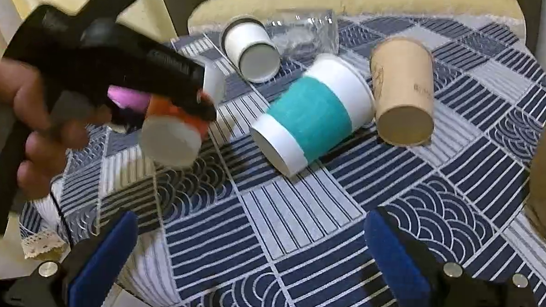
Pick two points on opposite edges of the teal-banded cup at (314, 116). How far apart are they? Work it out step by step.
True span ≈ 6.3 cm
Opposite edges: (291, 84), (336, 146)
Span in the image = √((336 - 291)² + (146 - 84)²) = 77 px
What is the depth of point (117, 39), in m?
0.14
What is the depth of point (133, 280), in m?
0.20
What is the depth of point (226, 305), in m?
0.16
